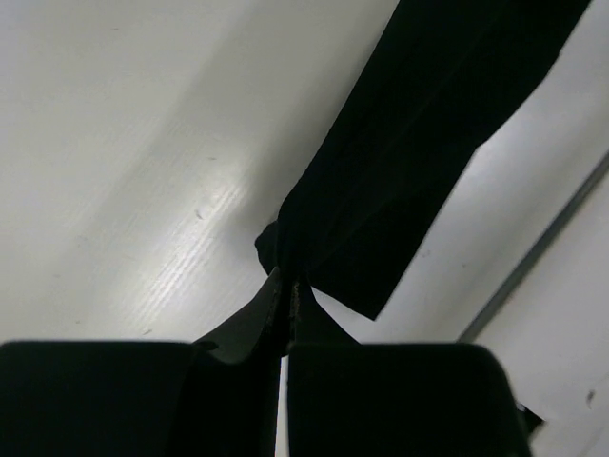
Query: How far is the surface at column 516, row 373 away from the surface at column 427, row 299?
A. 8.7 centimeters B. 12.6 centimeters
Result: B
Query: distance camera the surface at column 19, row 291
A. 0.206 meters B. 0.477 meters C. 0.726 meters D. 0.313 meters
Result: D
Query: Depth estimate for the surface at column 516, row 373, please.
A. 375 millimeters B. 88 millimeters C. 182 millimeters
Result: A
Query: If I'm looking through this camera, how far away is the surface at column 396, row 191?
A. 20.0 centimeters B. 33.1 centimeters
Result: B
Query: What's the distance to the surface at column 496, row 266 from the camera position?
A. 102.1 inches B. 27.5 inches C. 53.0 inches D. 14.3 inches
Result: D
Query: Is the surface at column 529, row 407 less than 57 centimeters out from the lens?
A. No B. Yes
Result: B
